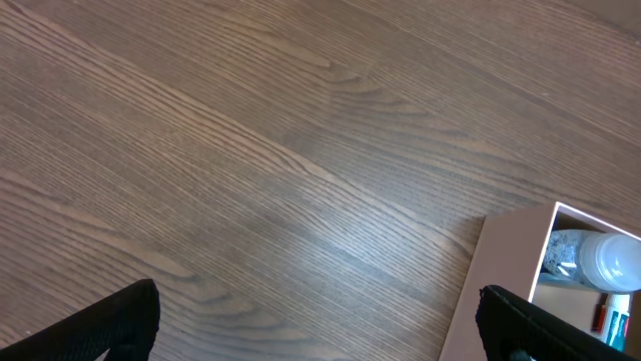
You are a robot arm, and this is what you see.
1. Sideways adjustment for the bottle at pixel (593, 259)? I need it in millimetres. No need to be exact.
203 millimeters to the right to line up with the bottle at pixel (593, 259).
2. distance camera the bottle at pixel (593, 259)
I need it in millimetres. No need to be exact.
About 240 millimeters from the camera.
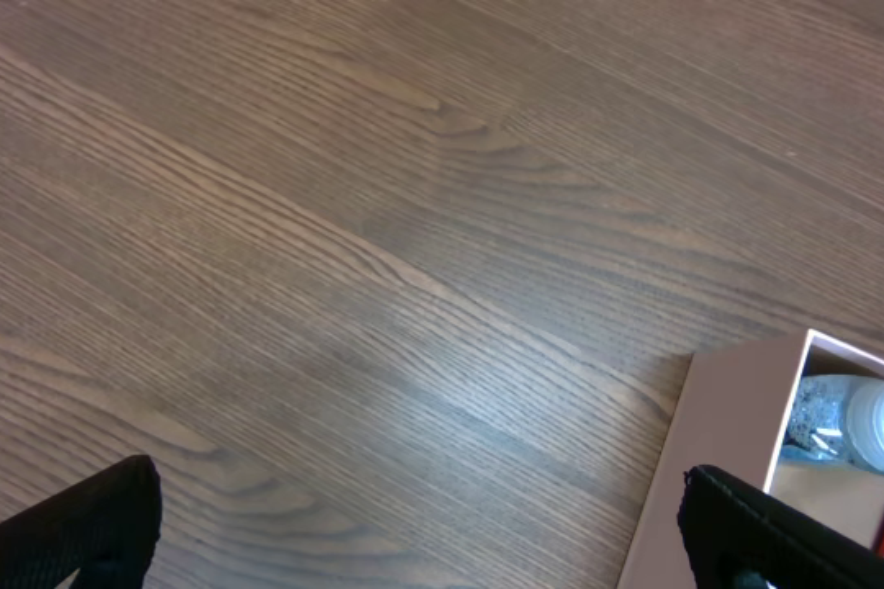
3. Sideways adjustment for the bottle at pixel (866, 422)? I need it in millimetres. No need to be exact.
202 millimeters to the right to line up with the bottle at pixel (866, 422).
4. distance camera the bottle at pixel (866, 422)
I need it in millimetres. No need to be exact.
About 241 millimeters from the camera.
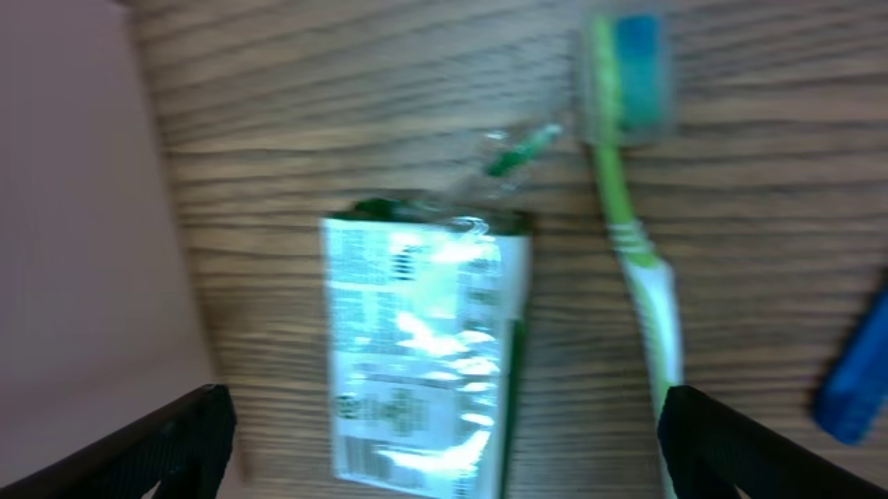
5. Sideways adjustment for the toothbrush at pixel (645, 269)? I need it in millimetres. No need to be exact.
59 millimeters to the right to line up with the toothbrush at pixel (645, 269).
6. distance camera the toothbrush at pixel (645, 269)
I need it in millimetres. No need to be exact.
About 128 millimeters from the camera.
